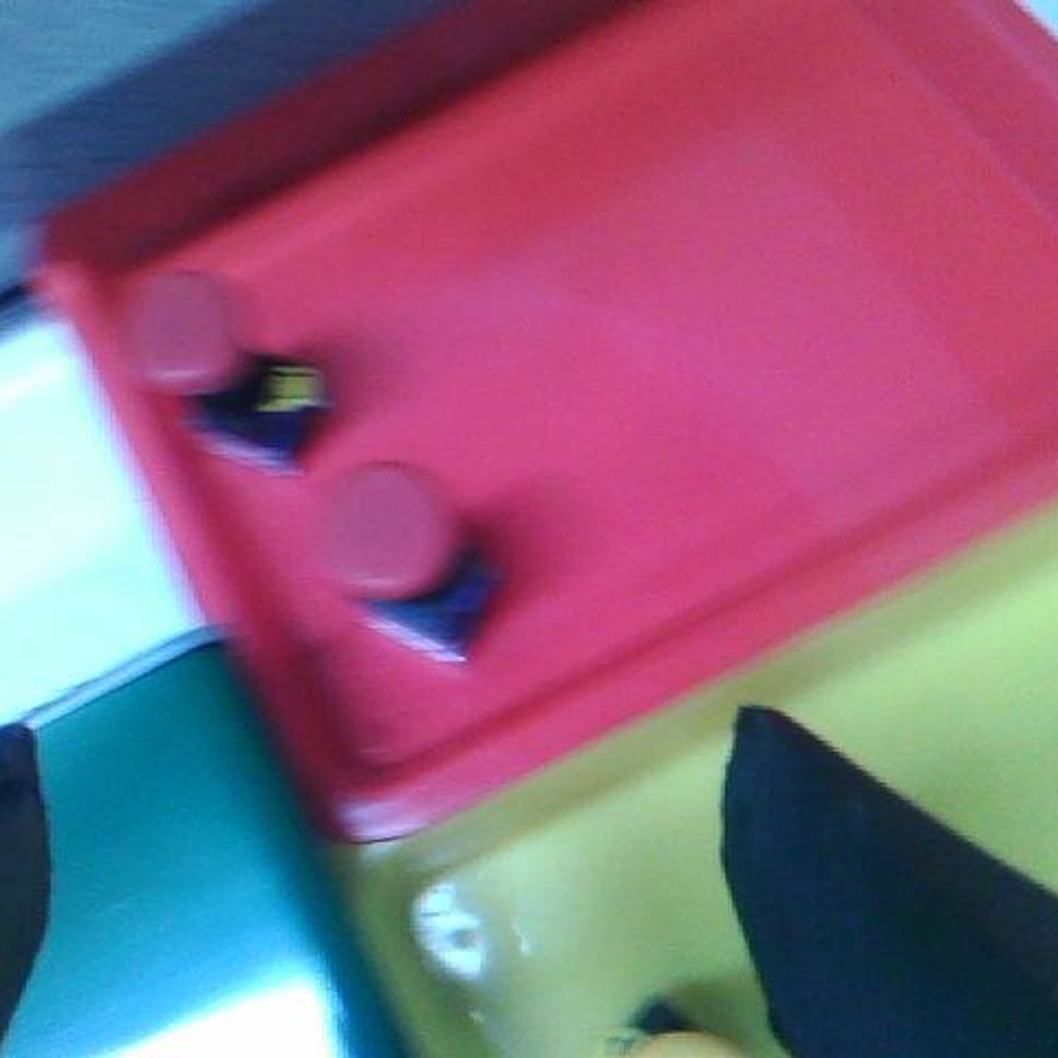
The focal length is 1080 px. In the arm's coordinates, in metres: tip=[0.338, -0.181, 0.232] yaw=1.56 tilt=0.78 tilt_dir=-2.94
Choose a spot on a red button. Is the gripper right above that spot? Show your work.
Red button: pixel (393, 530)
Spot straight below the gripper: (559, 903)
Gap right in the picture ≈ -0.029 m
Gap up in the picture ≈ 0.086 m
Picture right, in the arm's axes = (cos(yaw), sin(yaw)) = (cos(1.56), sin(1.56)) = (0.011, 1.000)
Picture up, in the arm's axes = (-sin(yaw), cos(yaw)) = (-1.000, 0.011)
Move = gap right * picture right + gap up * picture up = -0.029 * (0.011, 1.000) + 0.086 * (-1.000, 0.011) = (-0.086, -0.028) m
Goal = tip + move = (0.338, -0.181) + (-0.086, -0.028) = (0.252, -0.209) m
Length of the move = sqrt((-0.086)^2 + (-0.028)^2) = 0.090 m
Lined up (within 0.02 m)? 0.090 >= 0.02, so no
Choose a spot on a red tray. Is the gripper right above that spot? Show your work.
Red tray: pixel (717, 296)
Spot straight below the gripper: (559, 903)
Gap right in the picture ≈ 0.068 m
Gap up in the picture ≈ 0.190 m
Picture right, in the arm's axes = (cos(yaw), sin(yaw)) = (cos(1.56), sin(1.56)) = (0.011, 1.000)
Picture up, in the arm's axes = (-sin(yaw), cos(yaw)) = (-1.000, 0.011)
Move = gap right * picture right + gap up * picture up = 0.068 * (0.011, 1.000) + 0.190 * (-1.000, 0.011) = (-0.189, 0.070) m
Goal = tip + move = (0.338, -0.181) + (-0.189, 0.070) = (0.149, -0.111) m
Length of the move = sqrt((-0.189)^2 + 0.070^2) = 0.202 m
Lined up (within 0.02 m)? 0.202 >= 0.02, so no
